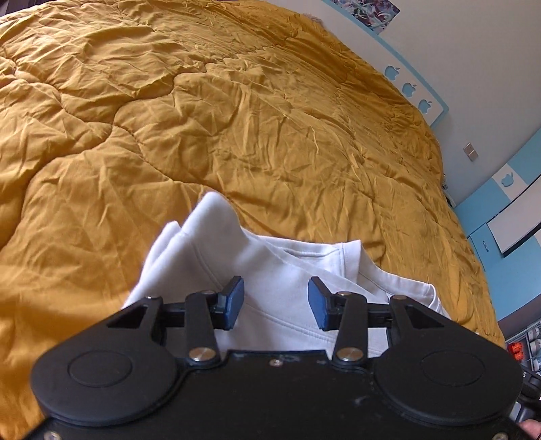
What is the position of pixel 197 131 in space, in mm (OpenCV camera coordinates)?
(-82, -92, 238)

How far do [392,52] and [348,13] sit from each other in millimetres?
400

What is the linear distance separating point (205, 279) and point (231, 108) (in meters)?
0.242

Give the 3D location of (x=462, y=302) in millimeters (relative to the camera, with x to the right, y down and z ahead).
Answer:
(364, 161, 384)

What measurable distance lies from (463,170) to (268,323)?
2.306 meters

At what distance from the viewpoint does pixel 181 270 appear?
0.413ft

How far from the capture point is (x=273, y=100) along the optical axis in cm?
39.4

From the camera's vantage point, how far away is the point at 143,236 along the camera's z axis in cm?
14.7

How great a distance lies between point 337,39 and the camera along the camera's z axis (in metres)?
1.137

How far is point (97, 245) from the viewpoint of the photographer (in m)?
0.123

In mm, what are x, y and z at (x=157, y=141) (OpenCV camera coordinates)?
(-107, -70, 198)

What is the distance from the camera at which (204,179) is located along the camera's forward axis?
219 mm

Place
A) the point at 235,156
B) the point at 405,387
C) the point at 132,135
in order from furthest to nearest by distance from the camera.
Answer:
1. the point at 235,156
2. the point at 132,135
3. the point at 405,387

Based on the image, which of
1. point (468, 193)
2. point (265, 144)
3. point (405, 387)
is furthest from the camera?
point (468, 193)

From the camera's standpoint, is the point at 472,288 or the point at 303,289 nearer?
the point at 303,289

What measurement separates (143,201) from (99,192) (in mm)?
33

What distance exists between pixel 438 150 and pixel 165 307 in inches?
69.95

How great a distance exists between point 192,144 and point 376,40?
5.579 ft

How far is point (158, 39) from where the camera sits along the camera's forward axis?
321mm

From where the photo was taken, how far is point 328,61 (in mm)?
1097

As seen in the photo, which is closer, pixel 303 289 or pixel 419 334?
pixel 419 334

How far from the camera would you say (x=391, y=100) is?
4.153 ft
